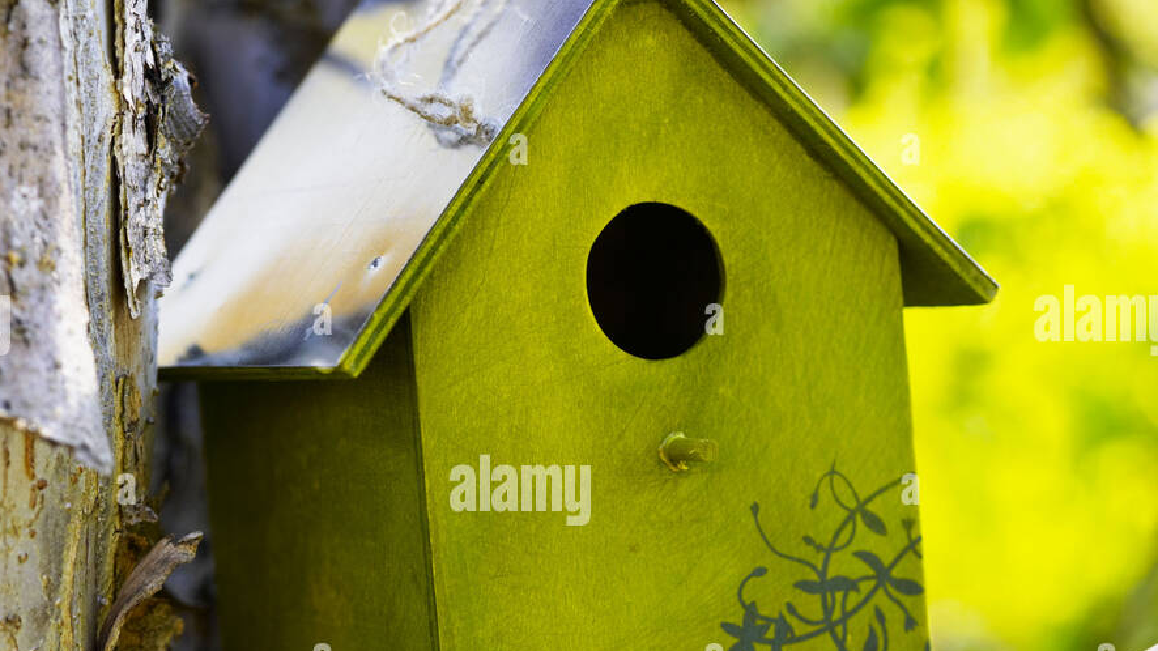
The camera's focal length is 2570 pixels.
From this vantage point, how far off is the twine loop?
57.0 centimeters
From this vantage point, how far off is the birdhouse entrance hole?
62.1 centimeters
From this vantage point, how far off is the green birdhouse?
54.5 centimeters
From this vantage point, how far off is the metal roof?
54.3 centimeters
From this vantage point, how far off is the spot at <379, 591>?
55.1 centimeters
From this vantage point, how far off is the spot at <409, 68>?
58.0 centimeters
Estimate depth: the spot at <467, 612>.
53.5 centimeters
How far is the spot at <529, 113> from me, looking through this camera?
53.1 centimeters
